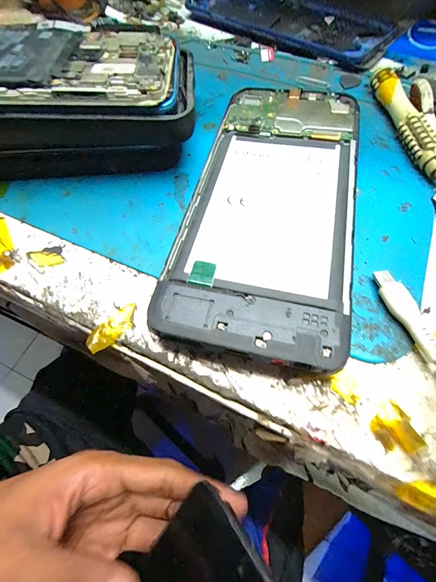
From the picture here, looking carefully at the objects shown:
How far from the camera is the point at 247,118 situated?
15.1 centimetres

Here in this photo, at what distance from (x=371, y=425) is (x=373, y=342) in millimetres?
30

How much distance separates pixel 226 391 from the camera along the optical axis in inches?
4.01

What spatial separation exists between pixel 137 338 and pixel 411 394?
10.4 cm

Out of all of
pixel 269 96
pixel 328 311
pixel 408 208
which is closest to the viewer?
pixel 328 311

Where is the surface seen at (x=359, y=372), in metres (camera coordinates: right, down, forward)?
(0.053, 0.031, 0.104)

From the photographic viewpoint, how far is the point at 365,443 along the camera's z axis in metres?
0.093

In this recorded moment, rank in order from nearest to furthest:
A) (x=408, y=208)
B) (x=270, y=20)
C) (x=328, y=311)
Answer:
1. (x=328, y=311)
2. (x=408, y=208)
3. (x=270, y=20)

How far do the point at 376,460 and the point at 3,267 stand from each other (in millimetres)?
169

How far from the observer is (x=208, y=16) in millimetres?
220

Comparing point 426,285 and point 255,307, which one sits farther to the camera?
point 426,285

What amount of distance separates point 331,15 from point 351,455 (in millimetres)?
305

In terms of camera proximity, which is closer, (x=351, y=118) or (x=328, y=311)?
(x=328, y=311)

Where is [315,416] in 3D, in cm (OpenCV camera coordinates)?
(3.4, 4.4, 9.7)

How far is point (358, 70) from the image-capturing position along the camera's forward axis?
0.620 ft

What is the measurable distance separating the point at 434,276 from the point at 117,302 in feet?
0.455

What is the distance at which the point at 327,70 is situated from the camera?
0.627 ft

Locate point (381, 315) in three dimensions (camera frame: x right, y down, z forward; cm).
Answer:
(6.6, 1.0, 11.2)

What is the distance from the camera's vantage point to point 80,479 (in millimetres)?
137

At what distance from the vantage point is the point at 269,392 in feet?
0.332

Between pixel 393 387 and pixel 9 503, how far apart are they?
176 mm

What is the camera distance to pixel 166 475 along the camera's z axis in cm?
14.6

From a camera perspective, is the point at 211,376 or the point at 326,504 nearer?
the point at 211,376
